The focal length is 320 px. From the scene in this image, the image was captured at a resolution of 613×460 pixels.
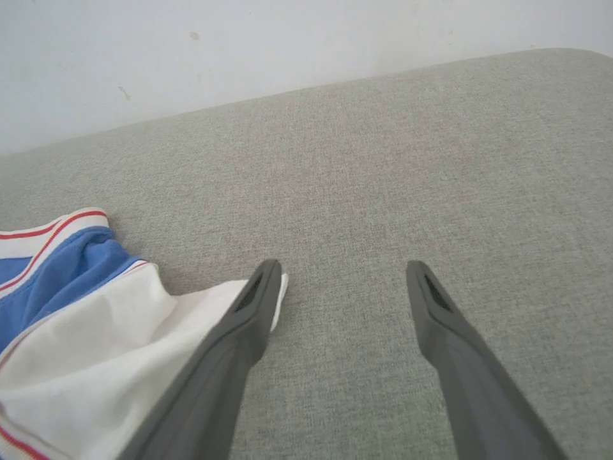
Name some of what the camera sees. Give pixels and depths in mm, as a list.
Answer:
- pale wall [193, 63]: 424 mm

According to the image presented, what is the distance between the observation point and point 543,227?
0.528 ft

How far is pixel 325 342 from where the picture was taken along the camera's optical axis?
14.8cm

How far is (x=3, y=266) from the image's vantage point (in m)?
0.229

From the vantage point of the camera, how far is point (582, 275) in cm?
14.0

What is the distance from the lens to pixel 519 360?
0.410 feet

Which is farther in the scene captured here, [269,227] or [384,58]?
[384,58]

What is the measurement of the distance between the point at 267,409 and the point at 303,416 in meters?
0.016

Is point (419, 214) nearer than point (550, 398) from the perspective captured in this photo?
No

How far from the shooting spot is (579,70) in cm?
26.7

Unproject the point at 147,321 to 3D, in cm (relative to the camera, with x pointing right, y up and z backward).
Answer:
(-7.3, -4.3, -15.6)

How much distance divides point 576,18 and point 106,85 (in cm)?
63.4

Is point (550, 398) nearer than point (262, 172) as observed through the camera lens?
Yes

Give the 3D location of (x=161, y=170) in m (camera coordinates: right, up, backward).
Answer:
(-0.116, 0.048, -0.268)

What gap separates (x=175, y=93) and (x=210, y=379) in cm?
47.5

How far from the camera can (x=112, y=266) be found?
18.9cm

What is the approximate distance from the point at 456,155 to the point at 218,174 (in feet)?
0.571

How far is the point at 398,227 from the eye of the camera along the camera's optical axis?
0.588 feet
